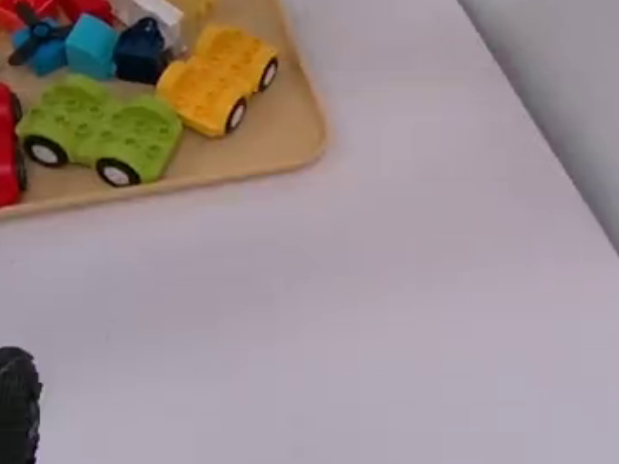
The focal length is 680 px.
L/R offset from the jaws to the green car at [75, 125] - left: 7 inches
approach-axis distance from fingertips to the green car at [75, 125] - 13 inches
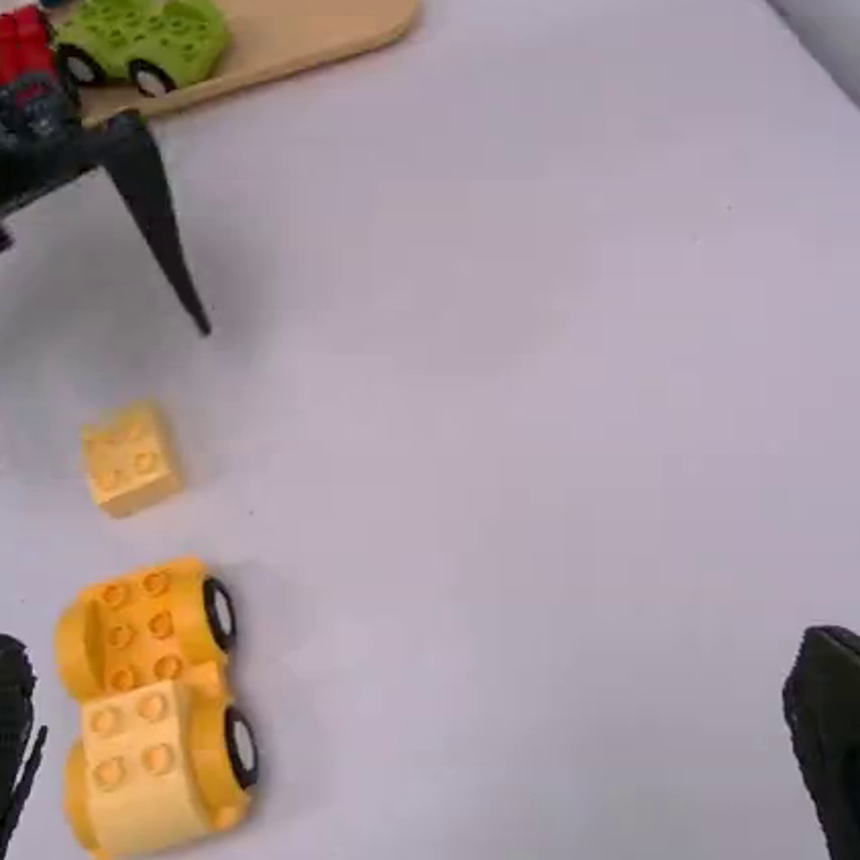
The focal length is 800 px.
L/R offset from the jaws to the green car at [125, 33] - left: 6 inches
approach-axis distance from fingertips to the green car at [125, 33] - 16 inches
